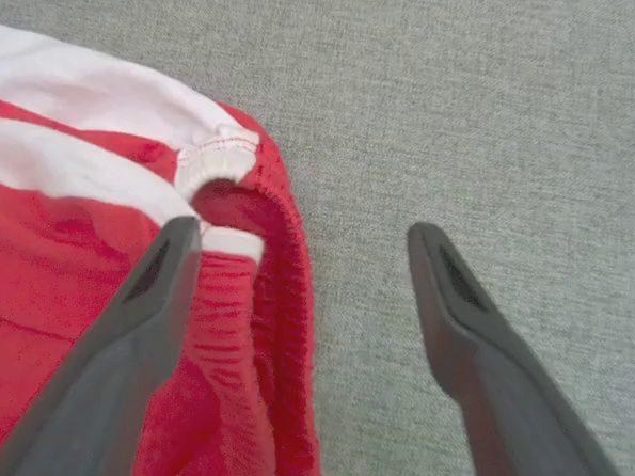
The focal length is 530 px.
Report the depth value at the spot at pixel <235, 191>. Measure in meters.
0.145 meters
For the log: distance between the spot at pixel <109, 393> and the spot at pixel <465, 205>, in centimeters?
11.9 centimeters
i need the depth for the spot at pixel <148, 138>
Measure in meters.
0.151 meters
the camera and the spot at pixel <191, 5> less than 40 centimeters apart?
yep
